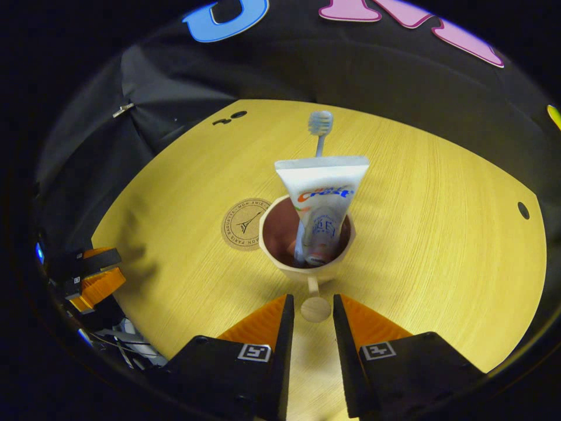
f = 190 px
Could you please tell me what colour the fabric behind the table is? The fabric is black.
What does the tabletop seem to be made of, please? Light-coloured wood.
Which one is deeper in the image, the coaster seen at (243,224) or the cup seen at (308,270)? the coaster
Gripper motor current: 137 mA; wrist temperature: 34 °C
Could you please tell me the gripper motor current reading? It is 137 mA.
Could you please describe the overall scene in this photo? A gripper with dark and orange fingers is reaching toward a cup that holds a tube and a brush on a light yellow wooden-looking table. A round coaster with a printed design lies beside the cup. Dark fabric surrounds the table, with parts of large colourful letters visible at the top.
